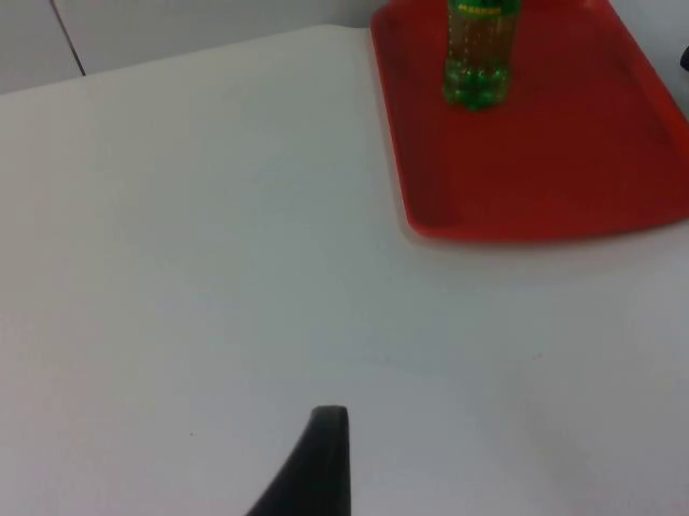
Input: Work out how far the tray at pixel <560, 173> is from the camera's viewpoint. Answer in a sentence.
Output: The estimated depth of the tray at pixel <560, 173> from the camera is 562 mm.
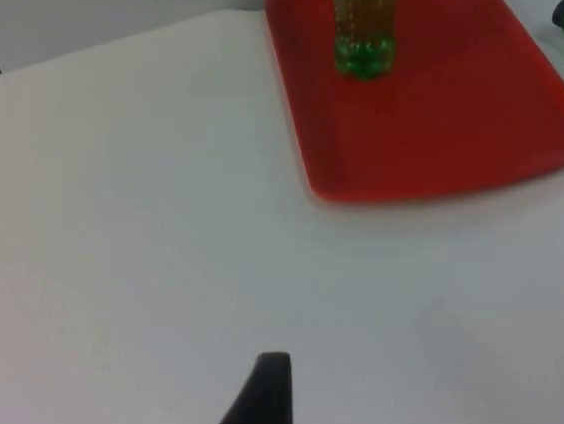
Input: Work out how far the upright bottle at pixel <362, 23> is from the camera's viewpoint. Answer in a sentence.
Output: The estimated depth of the upright bottle at pixel <362, 23> from the camera is 587 mm.
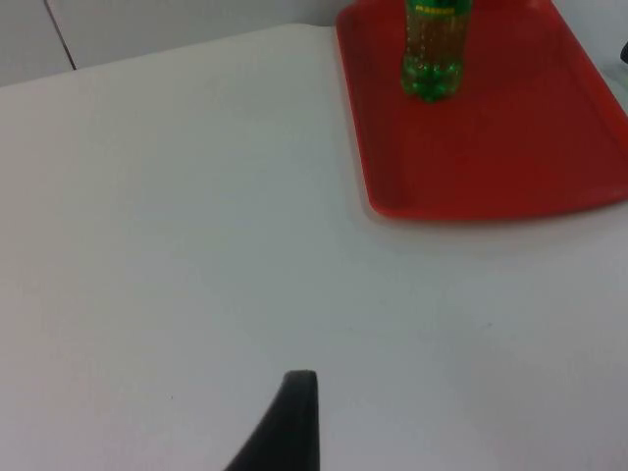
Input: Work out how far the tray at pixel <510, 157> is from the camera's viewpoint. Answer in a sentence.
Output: The estimated depth of the tray at pixel <510, 157> from the camera is 565 mm.
